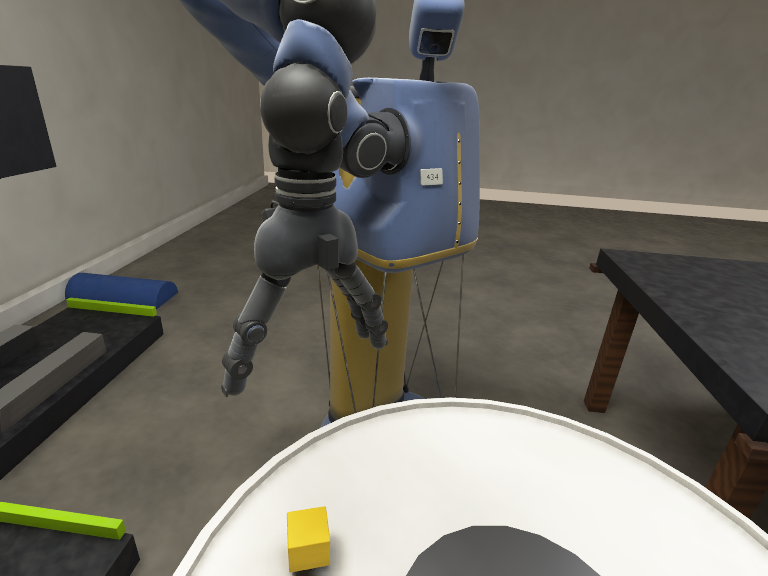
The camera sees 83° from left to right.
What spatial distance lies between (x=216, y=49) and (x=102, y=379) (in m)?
3.906

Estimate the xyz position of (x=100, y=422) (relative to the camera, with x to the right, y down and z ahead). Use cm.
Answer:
(-122.6, 58.2, 189.0)

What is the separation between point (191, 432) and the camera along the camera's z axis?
1865 mm

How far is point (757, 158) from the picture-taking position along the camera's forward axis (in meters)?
6.259

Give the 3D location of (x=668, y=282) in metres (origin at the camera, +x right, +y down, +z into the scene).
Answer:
(1.059, -0.020, 1.626)

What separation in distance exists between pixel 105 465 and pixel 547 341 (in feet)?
7.730

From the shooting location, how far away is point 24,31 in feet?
8.137

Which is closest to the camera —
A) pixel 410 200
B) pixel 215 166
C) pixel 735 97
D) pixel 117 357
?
pixel 410 200

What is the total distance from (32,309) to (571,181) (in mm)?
6653

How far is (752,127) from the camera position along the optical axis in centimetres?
610.6

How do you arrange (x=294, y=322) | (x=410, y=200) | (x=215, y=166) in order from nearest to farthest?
(x=410, y=200), (x=294, y=322), (x=215, y=166)

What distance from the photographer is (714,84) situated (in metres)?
5.947

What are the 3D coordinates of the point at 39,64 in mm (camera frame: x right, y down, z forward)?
(-2045, -1326, 2593)

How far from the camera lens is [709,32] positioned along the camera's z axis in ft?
18.751

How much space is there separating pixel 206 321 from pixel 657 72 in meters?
6.625

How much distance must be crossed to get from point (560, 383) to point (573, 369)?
184 mm

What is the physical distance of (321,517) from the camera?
0.662 meters

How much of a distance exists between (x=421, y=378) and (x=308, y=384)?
58.6 centimetres

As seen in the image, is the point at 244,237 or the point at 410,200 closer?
the point at 410,200

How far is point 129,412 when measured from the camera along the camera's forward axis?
6.411ft

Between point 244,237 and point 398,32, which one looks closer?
point 244,237

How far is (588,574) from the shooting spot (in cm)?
67.6

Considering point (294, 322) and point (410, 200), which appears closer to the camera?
point (410, 200)
